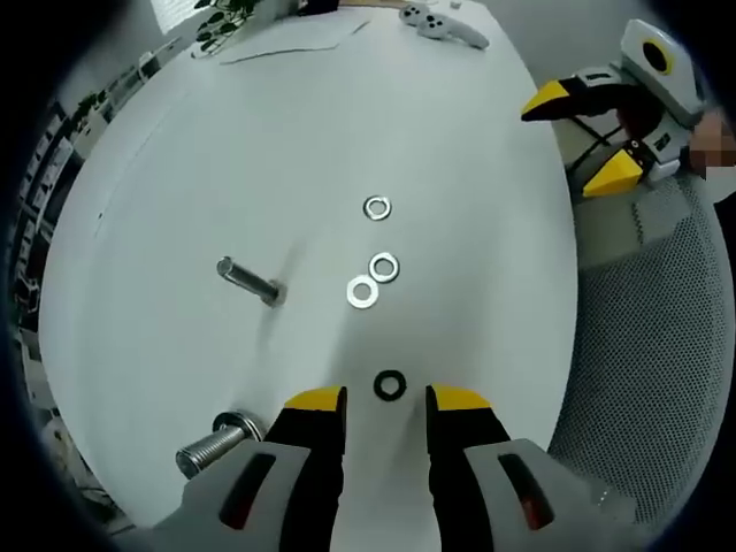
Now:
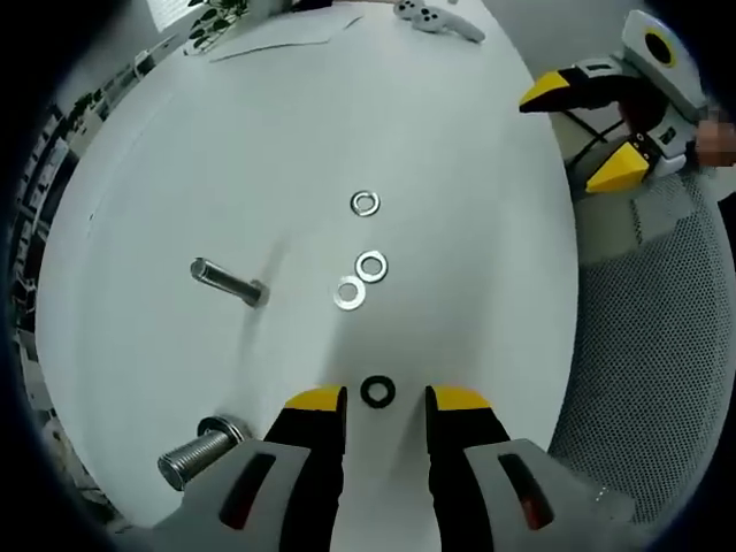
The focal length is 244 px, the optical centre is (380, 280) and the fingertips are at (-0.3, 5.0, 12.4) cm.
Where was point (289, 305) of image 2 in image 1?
[305, 303]
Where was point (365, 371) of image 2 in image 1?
[378, 366]
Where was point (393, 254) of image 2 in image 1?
[404, 256]
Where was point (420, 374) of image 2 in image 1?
[428, 370]
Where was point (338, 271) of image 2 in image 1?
[352, 272]
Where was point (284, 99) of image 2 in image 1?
[294, 104]
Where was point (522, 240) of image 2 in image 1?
[524, 243]
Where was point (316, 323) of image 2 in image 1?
[330, 322]
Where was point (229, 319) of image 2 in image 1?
[245, 318]
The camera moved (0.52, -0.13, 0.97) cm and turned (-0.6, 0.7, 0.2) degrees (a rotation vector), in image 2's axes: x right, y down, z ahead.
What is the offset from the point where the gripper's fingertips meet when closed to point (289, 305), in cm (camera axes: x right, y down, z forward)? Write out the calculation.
Match in image 1: (305, 303)
Lens distortion: too large to triangulate
Depth by eye: about 13.7 cm
Right of the camera: about -5.4 cm
Down from the camera: about 1.5 cm
Offset = (right, down, depth) - fingertips = (-5.4, 1.5, 13.7) - (-0.3, 5.0, 12.4) = (-5.1, -3.5, 1.3) cm
Is that point where the fingertips would close? no
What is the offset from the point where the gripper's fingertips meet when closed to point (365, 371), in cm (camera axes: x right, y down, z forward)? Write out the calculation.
Match in image 1: (378, 366)
Lens distortion: small
Corrected for the turn = (378, 366) rotated by (0.6, -0.7, -0.2) degrees = (375, 363)
Parallax in x = 375 - 365 = 10 px
Pixels from centre = 375 - 380 = -5 px
Depth = (focal length * move right - pixels from centre * move ahead) / parallax = (244 * 0.52 - (-5) * 0.97) / 10 = (126.88 - (-4.85)) / 10 = 131.73 / 10 = 13.2 cm
Right of the camera: about -0.9 cm
Down from the camera: about 5.2 cm
Offset = (right, down, depth) - fingertips = (-0.9, 5.2, 13.2) - (-0.3, 5.0, 12.4) = (-0.6, 0.2, 0.8) cm
Is that point where the fingertips would close? maybe
